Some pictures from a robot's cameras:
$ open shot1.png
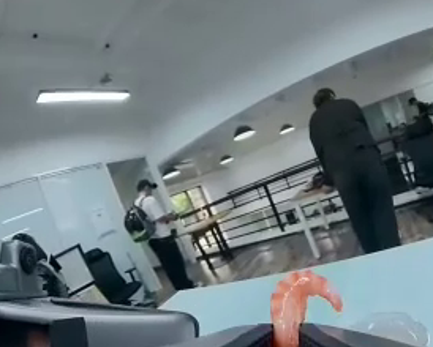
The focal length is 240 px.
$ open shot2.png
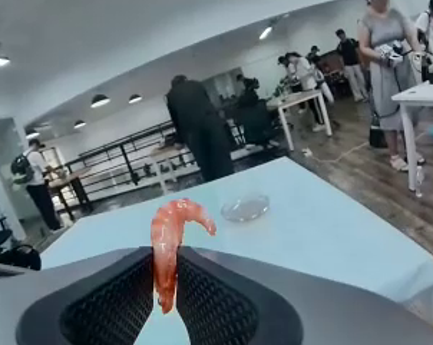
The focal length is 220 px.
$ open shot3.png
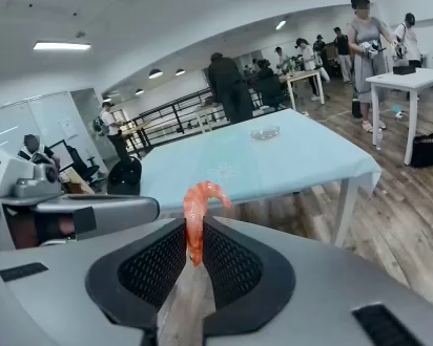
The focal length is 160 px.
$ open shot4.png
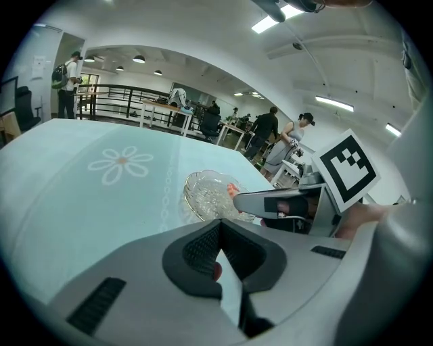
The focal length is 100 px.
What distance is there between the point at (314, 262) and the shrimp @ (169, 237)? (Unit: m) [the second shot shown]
0.43
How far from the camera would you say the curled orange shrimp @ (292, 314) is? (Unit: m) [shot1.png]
0.09
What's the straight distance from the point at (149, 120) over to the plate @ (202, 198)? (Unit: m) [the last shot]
3.16
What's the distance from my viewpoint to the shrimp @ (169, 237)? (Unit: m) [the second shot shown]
0.11
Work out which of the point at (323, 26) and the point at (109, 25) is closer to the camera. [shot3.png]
point at (109, 25)
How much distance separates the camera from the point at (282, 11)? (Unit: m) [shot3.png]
2.21
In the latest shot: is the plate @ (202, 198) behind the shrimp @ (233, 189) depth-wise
yep
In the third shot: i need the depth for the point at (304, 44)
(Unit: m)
2.77
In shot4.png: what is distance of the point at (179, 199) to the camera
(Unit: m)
0.19
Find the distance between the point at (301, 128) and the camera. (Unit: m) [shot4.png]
1.41
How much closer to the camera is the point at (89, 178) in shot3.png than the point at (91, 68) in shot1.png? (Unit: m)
0.85
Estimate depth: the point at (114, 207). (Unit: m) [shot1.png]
3.82
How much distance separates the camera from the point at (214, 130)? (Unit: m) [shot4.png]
2.61
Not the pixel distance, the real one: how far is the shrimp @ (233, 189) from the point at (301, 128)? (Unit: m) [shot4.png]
2.05
